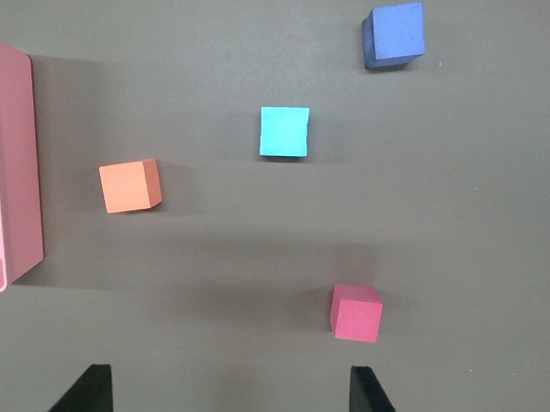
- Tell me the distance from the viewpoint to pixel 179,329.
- 617 millimetres.
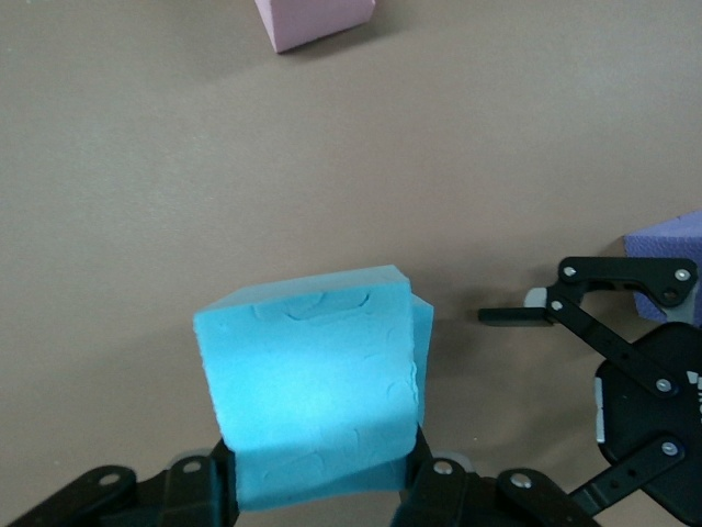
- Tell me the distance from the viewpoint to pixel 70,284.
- 239 millimetres.
